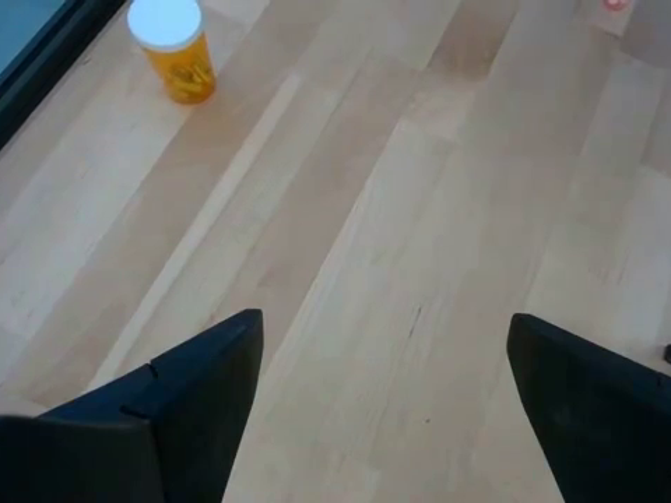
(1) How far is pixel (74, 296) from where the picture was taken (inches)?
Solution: 11.8 in
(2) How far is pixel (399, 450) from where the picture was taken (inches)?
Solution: 11.1 in
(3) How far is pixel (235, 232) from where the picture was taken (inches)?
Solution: 12.5 in
